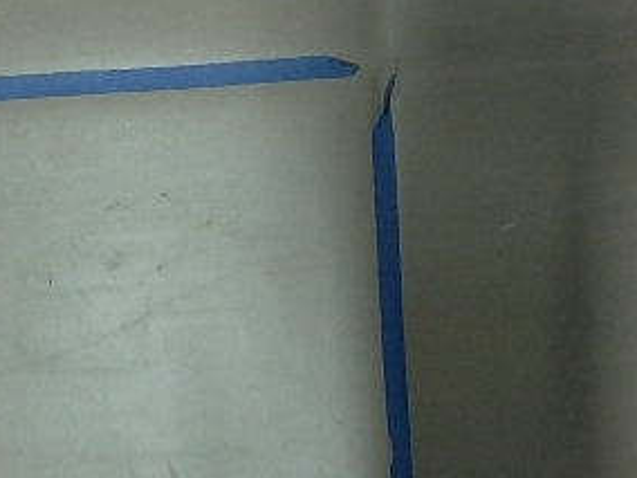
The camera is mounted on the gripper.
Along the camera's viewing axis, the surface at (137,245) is 18.0 in out.
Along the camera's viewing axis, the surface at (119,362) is 18.5 in out.
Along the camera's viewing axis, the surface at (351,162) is 17.7 in out.
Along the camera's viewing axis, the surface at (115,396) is 18.6 in out.
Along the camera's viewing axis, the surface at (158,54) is 17.3 in out.
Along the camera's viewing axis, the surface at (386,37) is 17.2 in out.
